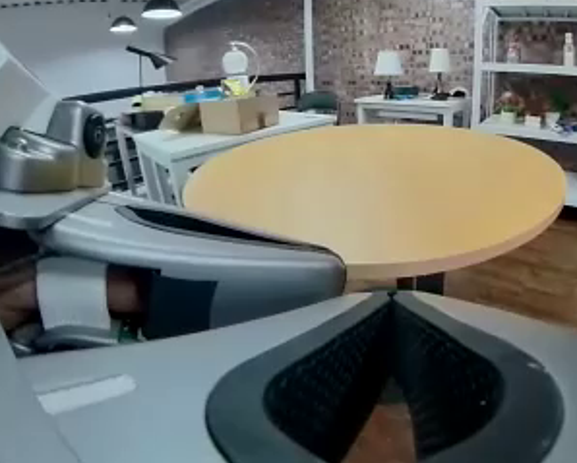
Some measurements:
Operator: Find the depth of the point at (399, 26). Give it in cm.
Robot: 214.0 centimeters
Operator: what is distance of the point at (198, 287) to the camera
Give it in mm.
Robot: 107 millimeters
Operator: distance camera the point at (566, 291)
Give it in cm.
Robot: 96.8 centimeters
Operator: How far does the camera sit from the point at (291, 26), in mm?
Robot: 3188 millimeters
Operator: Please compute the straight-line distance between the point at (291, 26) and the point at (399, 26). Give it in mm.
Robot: 1622 millimeters
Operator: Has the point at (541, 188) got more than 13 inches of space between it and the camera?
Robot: yes
